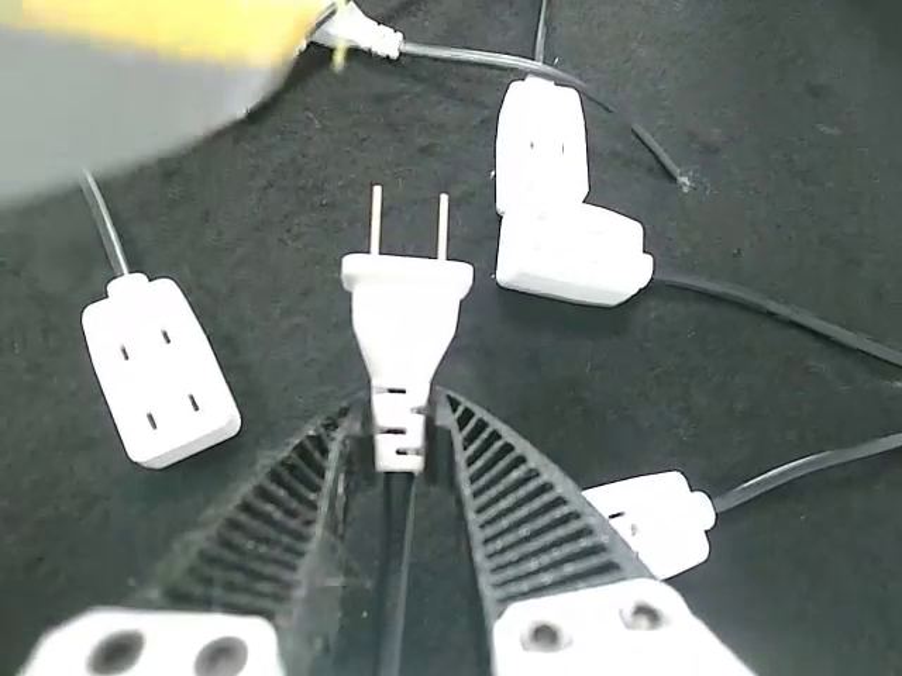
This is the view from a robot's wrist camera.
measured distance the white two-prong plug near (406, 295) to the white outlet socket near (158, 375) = 95 mm.
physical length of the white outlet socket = 59 mm.
